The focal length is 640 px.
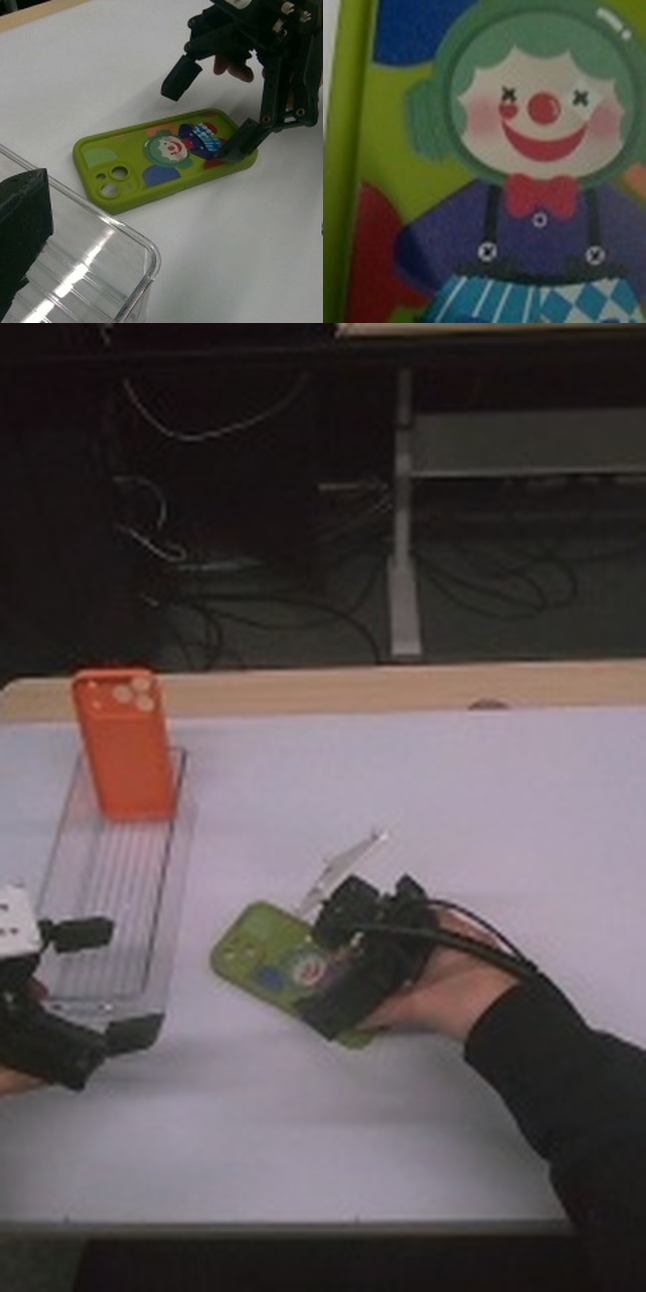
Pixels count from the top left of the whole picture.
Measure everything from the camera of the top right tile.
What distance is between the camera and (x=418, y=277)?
0.110 metres

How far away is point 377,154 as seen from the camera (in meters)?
0.116

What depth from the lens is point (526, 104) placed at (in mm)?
116

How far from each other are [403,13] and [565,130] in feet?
0.126

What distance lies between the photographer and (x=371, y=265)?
111mm

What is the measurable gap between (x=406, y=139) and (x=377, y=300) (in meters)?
0.028

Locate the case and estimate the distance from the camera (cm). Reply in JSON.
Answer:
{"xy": [550, 154], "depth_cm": 11.4}

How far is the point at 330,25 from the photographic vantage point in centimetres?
13.1

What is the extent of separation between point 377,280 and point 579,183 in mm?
39

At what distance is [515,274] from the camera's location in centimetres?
11.0

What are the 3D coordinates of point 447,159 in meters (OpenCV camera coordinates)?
(-0.006, 0.000, 0.115)

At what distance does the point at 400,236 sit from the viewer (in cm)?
11.2

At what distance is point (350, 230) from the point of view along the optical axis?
0.113 m

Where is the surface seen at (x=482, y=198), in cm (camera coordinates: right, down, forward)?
(0.0, 0.6, 11.3)

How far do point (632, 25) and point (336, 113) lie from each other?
0.189 feet
